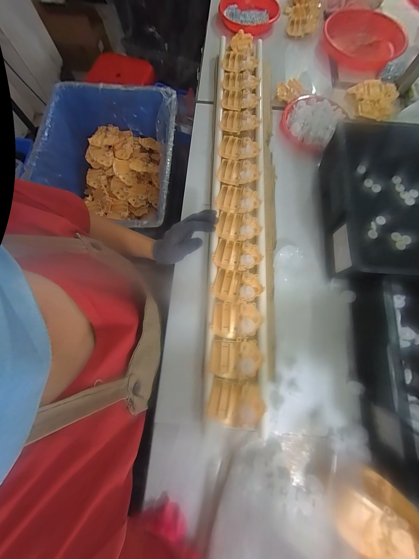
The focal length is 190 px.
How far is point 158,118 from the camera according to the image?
0.705 meters

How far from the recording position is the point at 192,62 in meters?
1.097

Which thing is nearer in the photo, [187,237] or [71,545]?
[71,545]

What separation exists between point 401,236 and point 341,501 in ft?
1.766

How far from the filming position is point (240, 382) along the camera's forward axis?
36.1cm

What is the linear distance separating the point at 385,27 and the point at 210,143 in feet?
2.621

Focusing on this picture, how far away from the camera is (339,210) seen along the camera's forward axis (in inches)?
15.35

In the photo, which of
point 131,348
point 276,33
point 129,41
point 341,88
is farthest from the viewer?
point 129,41

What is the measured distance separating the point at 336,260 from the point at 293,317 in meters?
0.148

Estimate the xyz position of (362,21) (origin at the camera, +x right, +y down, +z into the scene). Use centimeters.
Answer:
(54.6, -92.4, 69.2)

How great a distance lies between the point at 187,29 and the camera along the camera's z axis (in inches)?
39.47

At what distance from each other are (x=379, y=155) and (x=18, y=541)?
2.619ft

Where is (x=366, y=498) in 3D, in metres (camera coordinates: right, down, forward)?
(0.235, 0.328, 0.290)

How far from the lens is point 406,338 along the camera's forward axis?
15.64 inches

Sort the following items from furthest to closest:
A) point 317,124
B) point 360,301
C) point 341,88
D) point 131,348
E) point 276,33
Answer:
point 276,33, point 341,88, point 317,124, point 360,301, point 131,348

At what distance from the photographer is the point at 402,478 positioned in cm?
29.6

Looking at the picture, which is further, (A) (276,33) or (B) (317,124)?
(A) (276,33)

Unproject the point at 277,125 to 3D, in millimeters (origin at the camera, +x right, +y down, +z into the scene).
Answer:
(194, -440, 551)

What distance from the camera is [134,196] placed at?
72.3cm

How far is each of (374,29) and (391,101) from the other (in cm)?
33.9

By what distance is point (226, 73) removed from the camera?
56.6 centimetres

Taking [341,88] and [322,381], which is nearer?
[322,381]

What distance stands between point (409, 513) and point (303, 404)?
0.204m
